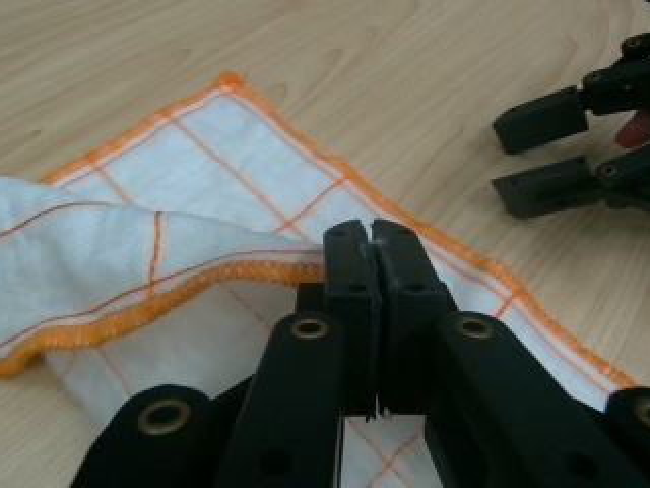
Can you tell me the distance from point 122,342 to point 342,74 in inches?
7.52

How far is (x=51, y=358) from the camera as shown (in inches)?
6.50

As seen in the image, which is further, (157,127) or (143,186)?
(157,127)

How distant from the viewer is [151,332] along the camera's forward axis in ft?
0.568

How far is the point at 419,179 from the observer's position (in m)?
0.223

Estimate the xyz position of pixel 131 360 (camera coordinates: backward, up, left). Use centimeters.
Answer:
(-16.7, -4.4, 7.4)

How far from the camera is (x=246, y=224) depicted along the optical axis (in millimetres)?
202

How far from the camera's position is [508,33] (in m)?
0.299

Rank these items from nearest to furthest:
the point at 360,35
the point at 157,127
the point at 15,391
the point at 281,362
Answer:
the point at 281,362 < the point at 15,391 < the point at 157,127 < the point at 360,35

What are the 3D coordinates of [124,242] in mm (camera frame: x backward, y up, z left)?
(-157, 0, 72)

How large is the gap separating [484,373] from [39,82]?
0.282 meters

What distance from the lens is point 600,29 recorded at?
309 millimetres

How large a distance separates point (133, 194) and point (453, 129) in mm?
171

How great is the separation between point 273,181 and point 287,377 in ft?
0.541

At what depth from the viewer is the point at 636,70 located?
0.630ft

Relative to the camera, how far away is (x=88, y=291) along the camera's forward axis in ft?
0.517
